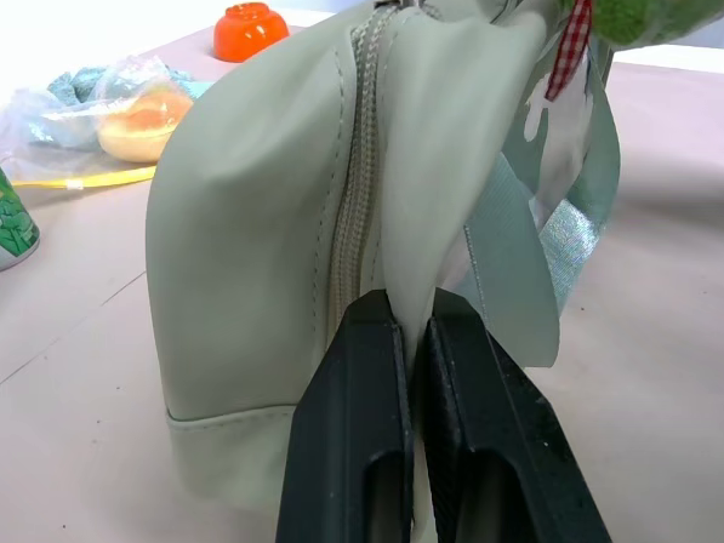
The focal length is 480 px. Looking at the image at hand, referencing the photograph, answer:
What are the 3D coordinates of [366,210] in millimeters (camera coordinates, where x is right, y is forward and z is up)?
(1, 98, 12)

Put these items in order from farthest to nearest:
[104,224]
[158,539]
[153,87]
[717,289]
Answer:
[153,87] > [104,224] > [717,289] > [158,539]

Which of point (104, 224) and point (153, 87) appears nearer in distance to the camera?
point (104, 224)

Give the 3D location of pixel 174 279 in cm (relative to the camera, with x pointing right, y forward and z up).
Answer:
(-3.9, 9.9, -0.2)

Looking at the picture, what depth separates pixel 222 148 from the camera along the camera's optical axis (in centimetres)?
9.3

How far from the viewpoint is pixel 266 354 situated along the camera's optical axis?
107 millimetres

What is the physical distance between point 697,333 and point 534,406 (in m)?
0.232

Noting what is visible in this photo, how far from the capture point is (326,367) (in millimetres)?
67

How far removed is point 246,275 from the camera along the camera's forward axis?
0.102 meters

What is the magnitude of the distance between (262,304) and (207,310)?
0.038 ft

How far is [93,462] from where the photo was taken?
205mm

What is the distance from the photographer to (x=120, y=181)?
379mm

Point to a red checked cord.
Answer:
(571,41)

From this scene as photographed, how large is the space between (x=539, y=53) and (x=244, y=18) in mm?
628

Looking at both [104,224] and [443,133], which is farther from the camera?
[104,224]

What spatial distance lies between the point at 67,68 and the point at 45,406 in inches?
20.82

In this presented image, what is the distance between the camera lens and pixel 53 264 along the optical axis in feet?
1.027

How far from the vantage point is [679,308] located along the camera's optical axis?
25.6 centimetres
